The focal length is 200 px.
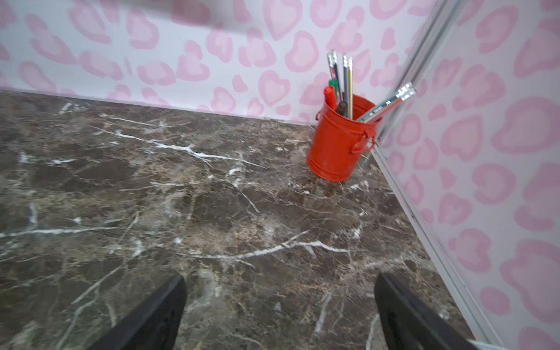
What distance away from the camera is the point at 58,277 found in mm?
199

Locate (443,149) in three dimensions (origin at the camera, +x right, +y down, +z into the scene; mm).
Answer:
(316, -46, 375)

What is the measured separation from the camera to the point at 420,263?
27.6cm

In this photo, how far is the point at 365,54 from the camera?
421 mm

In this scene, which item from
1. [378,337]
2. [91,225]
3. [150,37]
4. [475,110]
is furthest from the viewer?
[150,37]

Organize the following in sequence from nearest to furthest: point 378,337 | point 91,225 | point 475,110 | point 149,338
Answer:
1. point 149,338
2. point 378,337
3. point 91,225
4. point 475,110

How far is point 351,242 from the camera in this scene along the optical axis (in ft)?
0.922

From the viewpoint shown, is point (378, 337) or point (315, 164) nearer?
point (378, 337)

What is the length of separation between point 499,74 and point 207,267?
49.0 centimetres

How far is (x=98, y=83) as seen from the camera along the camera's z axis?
421 millimetres

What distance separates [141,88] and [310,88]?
0.381 meters

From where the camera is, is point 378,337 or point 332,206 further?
point 332,206

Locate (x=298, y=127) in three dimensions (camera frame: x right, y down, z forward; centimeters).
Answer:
(4.9, -10.7, 46.3)

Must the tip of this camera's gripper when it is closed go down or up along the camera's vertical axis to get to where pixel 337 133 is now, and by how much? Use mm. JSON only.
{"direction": "up", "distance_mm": 111}

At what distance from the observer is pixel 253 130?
421 mm

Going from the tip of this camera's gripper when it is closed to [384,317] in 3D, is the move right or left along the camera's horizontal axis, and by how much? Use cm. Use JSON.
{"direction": "right", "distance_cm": 4.5}

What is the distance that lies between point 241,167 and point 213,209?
0.091 metres

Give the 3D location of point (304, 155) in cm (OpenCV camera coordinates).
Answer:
(5.3, -3.7, 39.3)

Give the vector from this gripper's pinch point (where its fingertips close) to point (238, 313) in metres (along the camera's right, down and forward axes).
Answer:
(-0.042, 0.083, 0.109)

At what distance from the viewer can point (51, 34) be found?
0.363 metres

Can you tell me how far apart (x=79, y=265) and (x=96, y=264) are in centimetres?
1.5

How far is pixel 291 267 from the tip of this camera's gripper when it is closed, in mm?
159

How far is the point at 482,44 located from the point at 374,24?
0.582 feet

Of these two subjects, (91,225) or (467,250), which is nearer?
(91,225)

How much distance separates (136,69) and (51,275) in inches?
14.70

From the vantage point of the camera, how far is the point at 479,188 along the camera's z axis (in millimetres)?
314

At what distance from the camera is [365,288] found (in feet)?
0.791
